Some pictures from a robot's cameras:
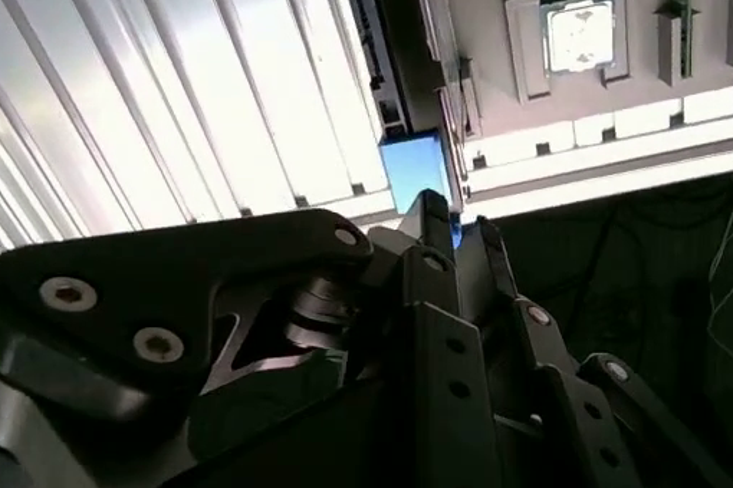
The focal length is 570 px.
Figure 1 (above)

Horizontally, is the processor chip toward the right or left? Right
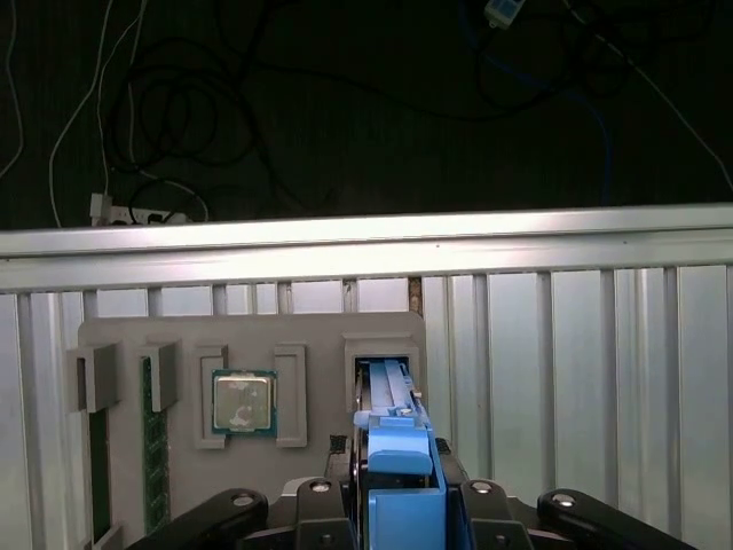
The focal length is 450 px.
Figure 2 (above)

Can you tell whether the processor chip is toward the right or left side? Left
